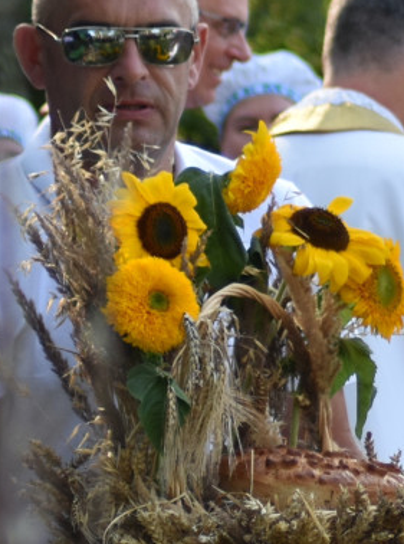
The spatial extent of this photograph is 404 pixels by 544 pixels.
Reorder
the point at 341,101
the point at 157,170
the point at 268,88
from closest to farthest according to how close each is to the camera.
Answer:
the point at 157,170 → the point at 341,101 → the point at 268,88

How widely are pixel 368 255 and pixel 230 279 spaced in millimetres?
222

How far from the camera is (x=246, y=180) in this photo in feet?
16.1

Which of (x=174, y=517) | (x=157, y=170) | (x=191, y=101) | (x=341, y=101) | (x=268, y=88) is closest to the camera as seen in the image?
(x=174, y=517)

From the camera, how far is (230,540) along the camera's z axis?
14.4 ft

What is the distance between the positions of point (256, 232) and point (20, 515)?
3.04 m

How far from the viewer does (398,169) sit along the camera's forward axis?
299 inches

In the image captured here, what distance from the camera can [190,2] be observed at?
18.4ft

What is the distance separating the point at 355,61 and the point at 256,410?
11.7 feet

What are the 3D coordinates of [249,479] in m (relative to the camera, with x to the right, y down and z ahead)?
(0.06, 0.28, 4.55)

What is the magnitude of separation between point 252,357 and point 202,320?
0.26 meters

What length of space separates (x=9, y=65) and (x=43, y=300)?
3483 millimetres

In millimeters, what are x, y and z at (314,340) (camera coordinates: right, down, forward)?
(159, 97, 4751)

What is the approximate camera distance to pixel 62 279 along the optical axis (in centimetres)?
461

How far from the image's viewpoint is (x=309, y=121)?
793cm

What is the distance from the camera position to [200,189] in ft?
16.1

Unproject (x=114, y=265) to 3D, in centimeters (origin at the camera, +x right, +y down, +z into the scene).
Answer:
(-12, -1, 452)

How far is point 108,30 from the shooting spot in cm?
545

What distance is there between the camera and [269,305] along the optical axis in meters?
4.76

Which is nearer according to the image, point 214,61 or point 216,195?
point 216,195

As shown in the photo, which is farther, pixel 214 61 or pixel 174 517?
pixel 214 61

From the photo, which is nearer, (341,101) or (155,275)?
(155,275)

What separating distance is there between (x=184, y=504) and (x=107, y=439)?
13cm
